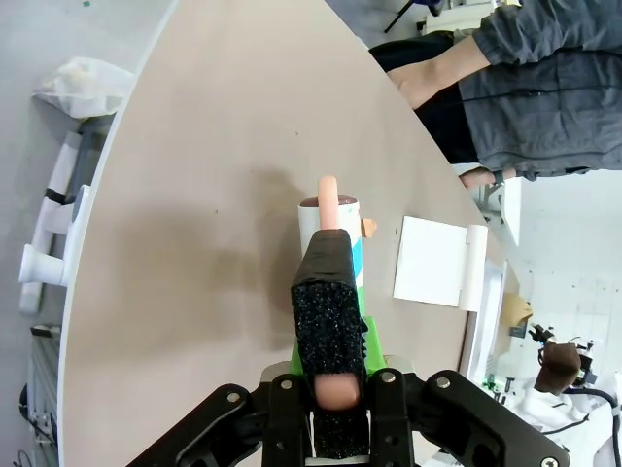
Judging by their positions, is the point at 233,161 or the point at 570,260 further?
the point at 570,260

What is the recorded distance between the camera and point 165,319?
188mm

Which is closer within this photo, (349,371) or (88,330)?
(349,371)

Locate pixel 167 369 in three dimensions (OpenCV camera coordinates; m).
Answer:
(-0.089, 0.070, 0.189)

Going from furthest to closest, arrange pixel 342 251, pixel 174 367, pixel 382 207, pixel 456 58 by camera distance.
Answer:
pixel 456 58, pixel 382 207, pixel 174 367, pixel 342 251

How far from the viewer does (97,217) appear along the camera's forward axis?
152mm

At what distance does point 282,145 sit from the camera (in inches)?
9.91

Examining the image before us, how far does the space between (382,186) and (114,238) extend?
0.287 metres

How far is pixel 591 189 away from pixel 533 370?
192.6cm

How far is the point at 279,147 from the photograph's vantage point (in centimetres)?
25.0

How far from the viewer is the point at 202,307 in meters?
0.208

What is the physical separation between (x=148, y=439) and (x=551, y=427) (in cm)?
243.0

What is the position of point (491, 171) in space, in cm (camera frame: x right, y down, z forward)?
(46.0, -21.3, 83.7)

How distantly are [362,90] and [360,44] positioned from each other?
0.177ft

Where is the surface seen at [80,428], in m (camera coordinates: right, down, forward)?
(-0.128, 0.095, 0.142)

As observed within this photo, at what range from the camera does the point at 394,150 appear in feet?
1.295

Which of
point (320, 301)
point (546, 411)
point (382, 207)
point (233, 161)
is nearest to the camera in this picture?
point (320, 301)

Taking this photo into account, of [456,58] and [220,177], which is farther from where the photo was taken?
[456,58]

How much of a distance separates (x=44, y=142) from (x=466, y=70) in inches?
40.00

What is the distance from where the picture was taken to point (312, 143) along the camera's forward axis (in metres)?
0.279

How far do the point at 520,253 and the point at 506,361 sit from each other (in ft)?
4.157

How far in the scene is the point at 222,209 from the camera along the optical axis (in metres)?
0.215

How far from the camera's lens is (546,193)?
3156 mm
